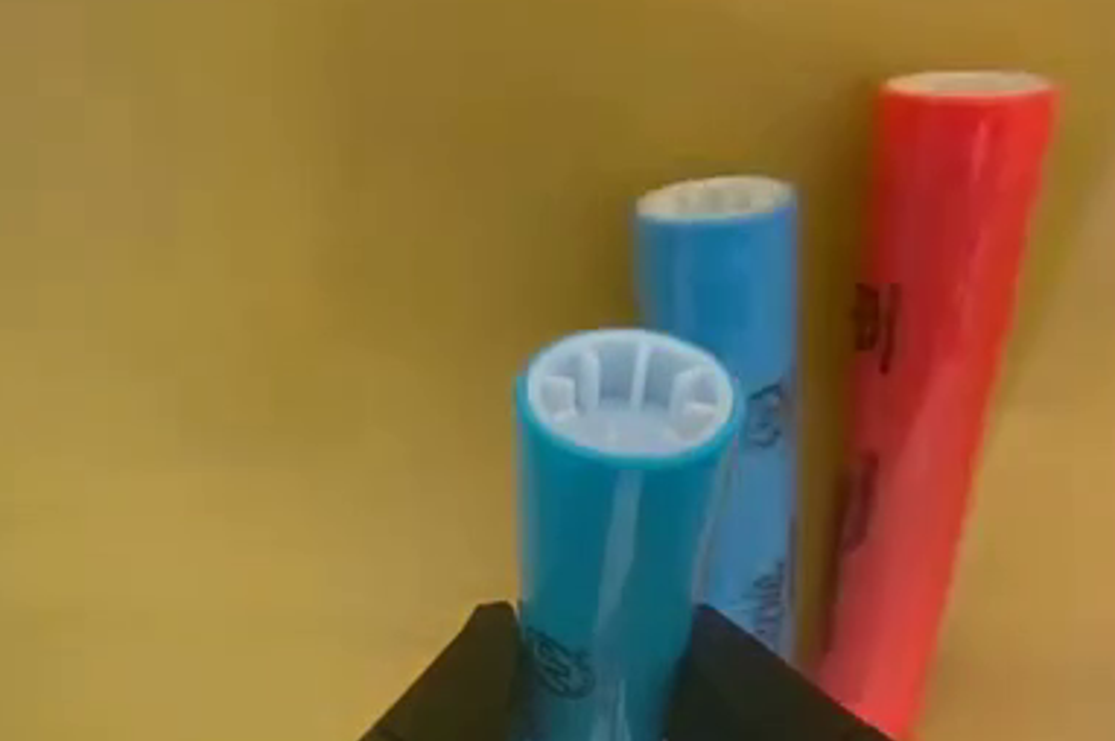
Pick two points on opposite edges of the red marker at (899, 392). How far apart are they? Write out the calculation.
True size ~ 1.6 cm
Opposite edges: (851, 382), (985, 411)
Size in pixels = sqrt((985 - 851)**2 + (411 - 382)**2) = 137 px
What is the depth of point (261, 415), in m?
0.131
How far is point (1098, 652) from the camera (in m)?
0.157
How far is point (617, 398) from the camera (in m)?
0.083
